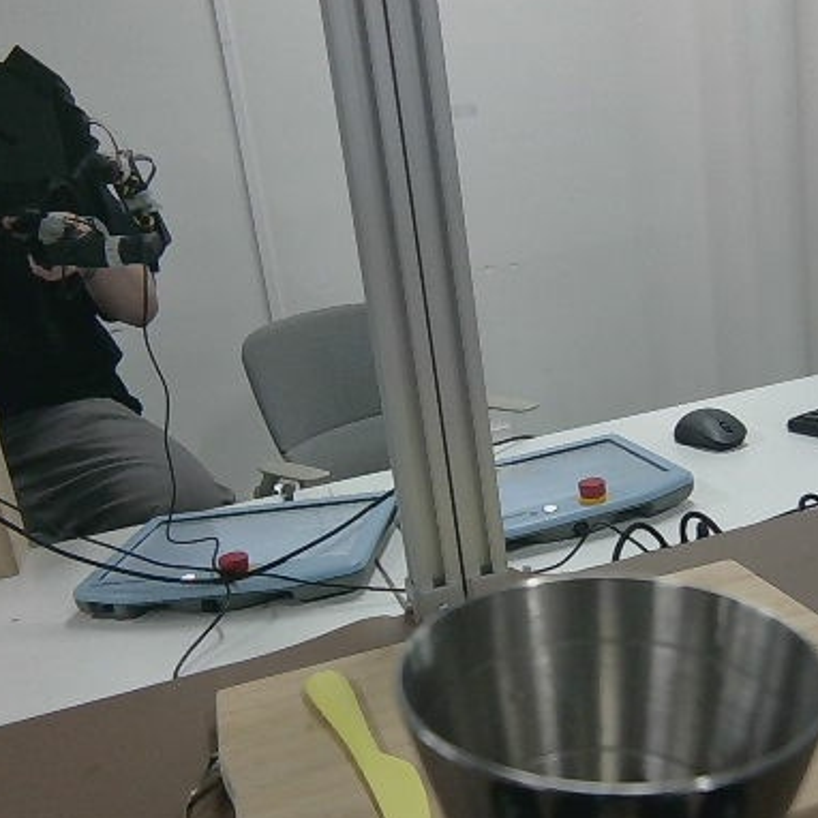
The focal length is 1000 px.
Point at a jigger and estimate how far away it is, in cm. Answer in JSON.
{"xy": [615, 731], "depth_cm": 13.6}
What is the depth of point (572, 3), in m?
2.568
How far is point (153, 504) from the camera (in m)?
1.301
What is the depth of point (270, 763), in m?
0.481
